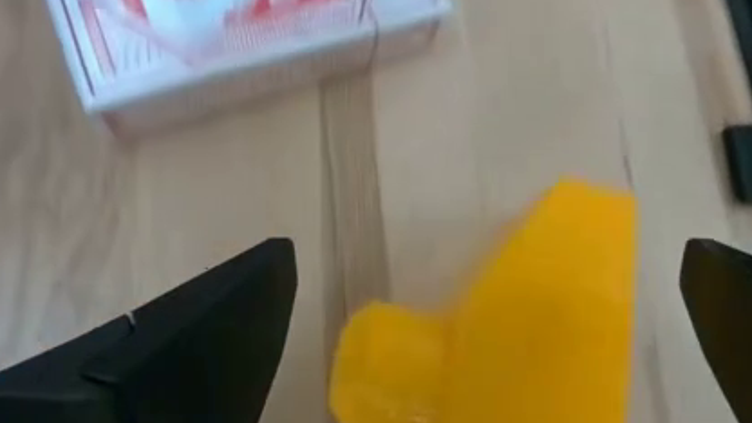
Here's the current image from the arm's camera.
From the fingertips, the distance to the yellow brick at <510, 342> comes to 1.8 centimeters.
